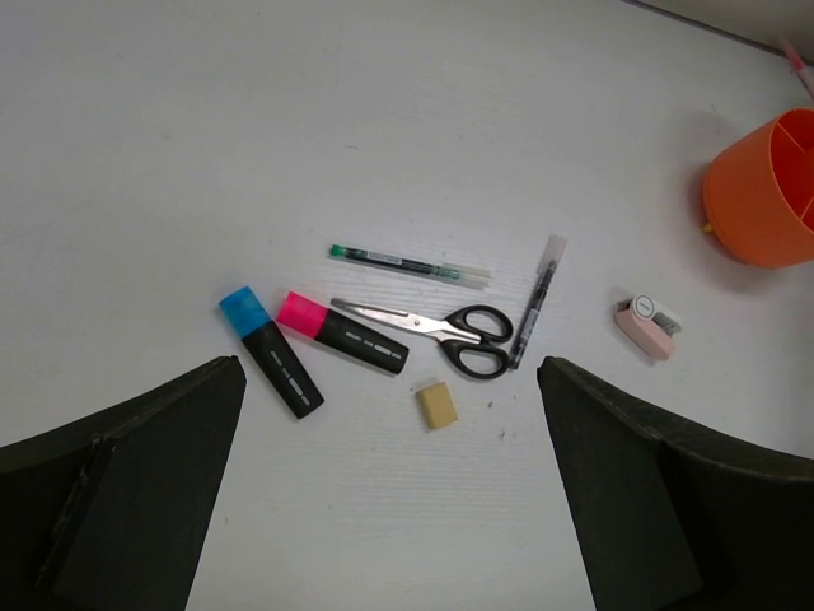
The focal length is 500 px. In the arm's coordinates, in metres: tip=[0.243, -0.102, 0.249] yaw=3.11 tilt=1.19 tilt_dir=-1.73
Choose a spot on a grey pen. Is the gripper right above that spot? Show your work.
Grey pen: at (555, 247)
Going straight down, the gripper lands at: (306, 421)
Error right in the picture ≈ 0.226 m
Error up in the picture ≈ 0.165 m
Picture right, in the arm's axes = (cos(yaw), sin(yaw)) = (cos(3.11), sin(3.11)) = (-1.000, 0.032)
Picture up, in the arm's axes = (-sin(yaw), cos(yaw)) = (-0.032, -1.000)
Move = error right × picture right + error up × picture up = 0.226 × (-1.000, 0.032) + 0.165 × (-0.032, -1.000) = (-0.231, -0.158) m
New position = tip + move = (0.243, -0.102) + (-0.231, -0.158) = (0.012, -0.260) m
Length of the move = √((-0.231)² + (-0.158)²) = 0.280 m
Lined up (within 0.02 m)? 0.280 ≥ 0.02, so no
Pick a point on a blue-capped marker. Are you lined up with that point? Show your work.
Blue-capped marker: at (244, 311)
Going straight down, the gripper lands at: (306, 421)
Error right in the picture ≈ -0.049 m
Error up in the picture ≈ 0.076 m
Picture right, in the arm's axes = (cos(yaw), sin(yaw)) = (cos(3.11), sin(3.11)) = (-1.000, 0.032)
Picture up, in the arm's axes = (-sin(yaw), cos(yaw)) = (-0.032, -1.000)
Move = error right × picture right + error up × picture up = -0.049 × (-1.000, 0.032) + 0.076 × (-0.032, -1.000) = (0.047, -0.078) m
New position = tip + move = (0.243, -0.102) + (0.047, -0.078) = (0.290, -0.180) m
Length of the move = √(0.047² + (-0.078)²) = 0.091 m
Lined up (within 0.02 m)? 0.091 ≥ 0.02, so no
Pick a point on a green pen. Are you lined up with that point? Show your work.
Green pen: at (453, 274)
Going straight down, the gripper lands at: (306, 421)
Error right in the picture ≈ 0.117 m
Error up in the picture ≈ 0.125 m
Picture right, in the arm's axes = (cos(yaw), sin(yaw)) = (cos(3.11), sin(3.11)) = (-1.000, 0.032)
Picture up, in the arm's axes = (-sin(yaw), cos(yaw)) = (-0.032, -1.000)
Move = error right × picture right + error up × picture up = 0.117 × (-1.000, 0.032) + 0.125 × (-0.032, -1.000) = (-0.121, -0.121) m
New position = tip + move = (0.243, -0.102) + (-0.121, -0.121) = (0.122, -0.223) m
Length of the move = √((-0.121)² + (-0.121)²) = 0.171 m
Lined up (within 0.02 m)? 0.171 ≥ 0.02, so no
